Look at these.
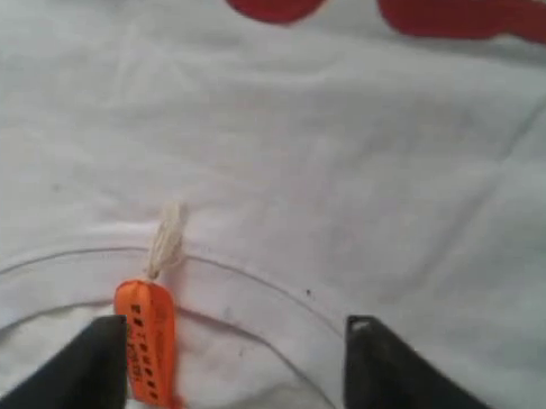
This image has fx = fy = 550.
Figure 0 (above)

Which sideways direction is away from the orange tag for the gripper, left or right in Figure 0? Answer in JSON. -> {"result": "right"}
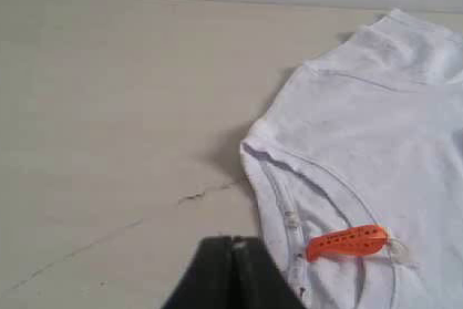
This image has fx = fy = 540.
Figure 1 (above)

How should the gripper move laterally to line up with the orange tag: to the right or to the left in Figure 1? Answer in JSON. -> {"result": "right"}
